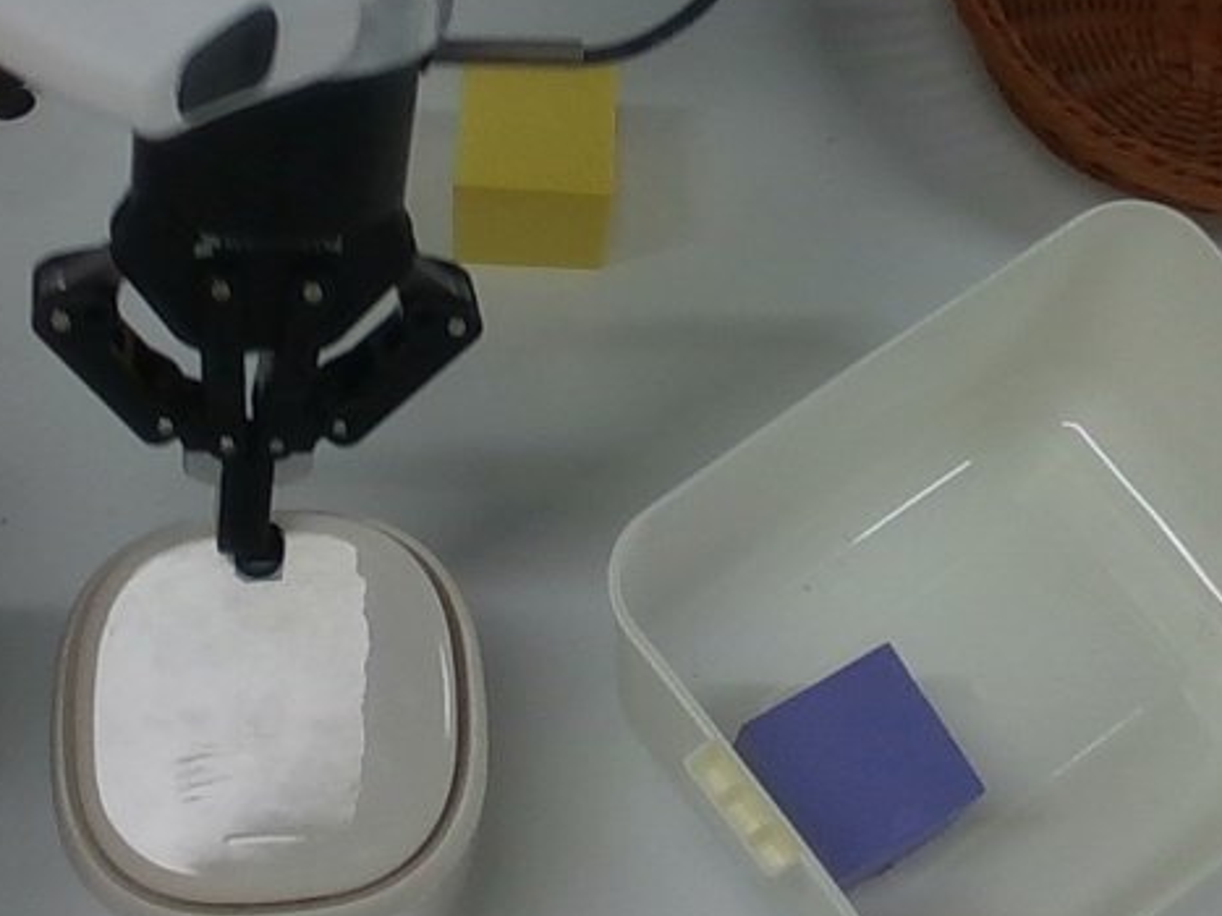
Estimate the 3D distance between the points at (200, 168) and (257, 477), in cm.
12.0
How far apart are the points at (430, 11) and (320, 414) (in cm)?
14.4
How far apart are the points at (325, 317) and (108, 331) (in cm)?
6.0
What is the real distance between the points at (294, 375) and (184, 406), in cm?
3.7
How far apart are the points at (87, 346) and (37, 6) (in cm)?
13.6
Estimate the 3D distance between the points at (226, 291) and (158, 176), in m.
0.041
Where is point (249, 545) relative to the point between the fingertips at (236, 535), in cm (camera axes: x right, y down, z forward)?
0.5, 0.2, -1.2
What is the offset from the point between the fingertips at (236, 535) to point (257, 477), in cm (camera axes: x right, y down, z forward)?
0.9, -1.9, -2.6
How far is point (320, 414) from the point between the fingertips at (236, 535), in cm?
5.6
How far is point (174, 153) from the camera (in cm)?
60.0
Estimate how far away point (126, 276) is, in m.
0.636
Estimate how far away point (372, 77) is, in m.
0.599
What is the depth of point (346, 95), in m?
0.588
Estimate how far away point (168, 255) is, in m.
0.633
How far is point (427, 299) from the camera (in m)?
0.662
